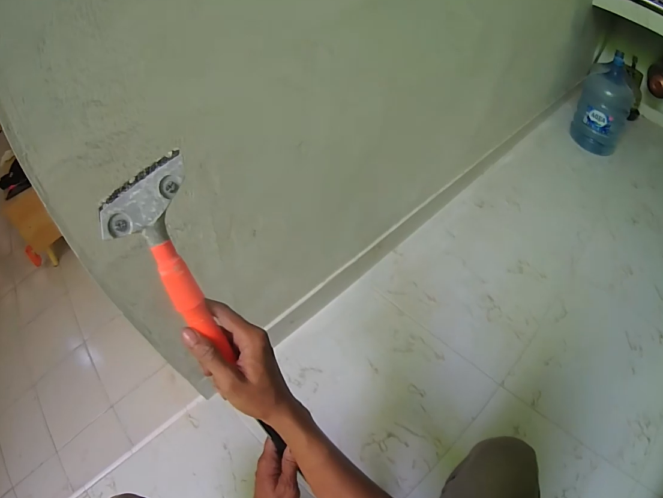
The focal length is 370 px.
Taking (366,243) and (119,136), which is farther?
(366,243)

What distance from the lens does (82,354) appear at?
1.062m

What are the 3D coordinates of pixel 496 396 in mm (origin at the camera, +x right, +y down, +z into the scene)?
(391, 359, 779)

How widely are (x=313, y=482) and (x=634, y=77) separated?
2.684m

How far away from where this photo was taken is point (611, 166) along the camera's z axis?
133.3 cm

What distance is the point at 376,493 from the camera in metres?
0.352

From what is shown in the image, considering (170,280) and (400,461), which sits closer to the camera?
(170,280)

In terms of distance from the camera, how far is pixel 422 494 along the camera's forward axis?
655 mm

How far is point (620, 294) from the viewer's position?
0.924 metres

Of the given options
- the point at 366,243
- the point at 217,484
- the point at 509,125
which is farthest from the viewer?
the point at 509,125

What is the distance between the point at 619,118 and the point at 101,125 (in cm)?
193.9

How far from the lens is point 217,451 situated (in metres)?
0.745

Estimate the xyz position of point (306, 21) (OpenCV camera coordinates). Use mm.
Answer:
(-43, -329, 464)

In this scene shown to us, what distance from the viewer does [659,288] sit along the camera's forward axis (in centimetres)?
92.0

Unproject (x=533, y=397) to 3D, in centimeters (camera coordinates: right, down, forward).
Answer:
(49.2, 37.2, 75.9)

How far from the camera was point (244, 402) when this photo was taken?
332 mm

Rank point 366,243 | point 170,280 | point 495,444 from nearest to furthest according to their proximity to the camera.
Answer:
1. point 170,280
2. point 495,444
3. point 366,243

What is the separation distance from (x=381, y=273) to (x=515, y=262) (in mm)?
428

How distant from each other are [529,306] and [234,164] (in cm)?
87.2

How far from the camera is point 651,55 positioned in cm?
143.1

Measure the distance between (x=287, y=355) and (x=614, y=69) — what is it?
183.1 cm

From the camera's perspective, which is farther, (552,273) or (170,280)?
(552,273)

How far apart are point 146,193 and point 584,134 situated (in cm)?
181.2
